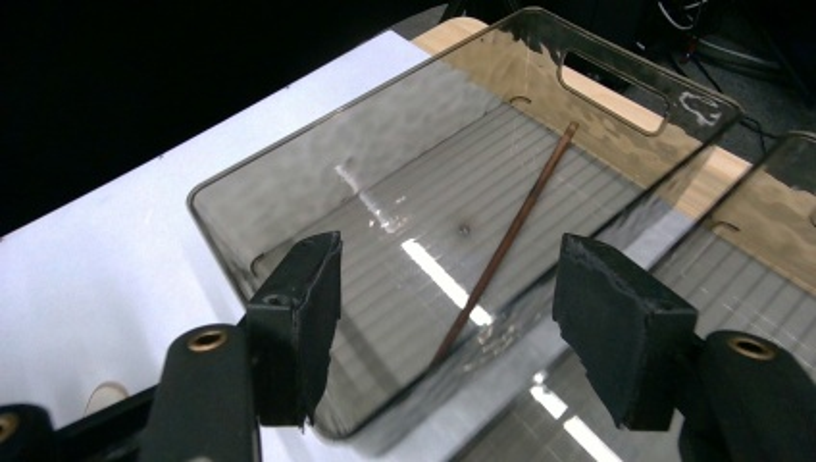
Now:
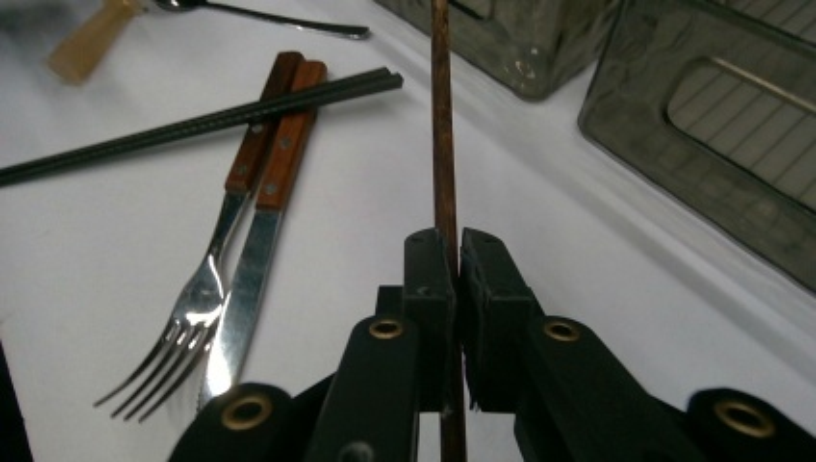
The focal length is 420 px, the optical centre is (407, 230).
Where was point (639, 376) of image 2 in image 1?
out of view
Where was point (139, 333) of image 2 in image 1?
out of view
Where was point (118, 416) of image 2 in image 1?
out of view
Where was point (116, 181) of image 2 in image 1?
out of view
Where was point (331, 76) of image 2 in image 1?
out of view
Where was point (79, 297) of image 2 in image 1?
out of view
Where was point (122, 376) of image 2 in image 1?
out of view
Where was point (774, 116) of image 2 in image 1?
out of view
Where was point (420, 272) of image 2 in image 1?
on the gripper
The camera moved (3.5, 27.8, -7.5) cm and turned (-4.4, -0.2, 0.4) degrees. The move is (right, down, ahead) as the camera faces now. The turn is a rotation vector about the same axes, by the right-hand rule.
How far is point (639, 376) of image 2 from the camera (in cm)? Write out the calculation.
In image 1: out of view, so can't triangulate
Estimated depth ≈ 14.8 cm
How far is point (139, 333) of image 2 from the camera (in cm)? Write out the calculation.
In image 1: out of view, so can't triangulate
Estimated depth ≈ 17.7 cm
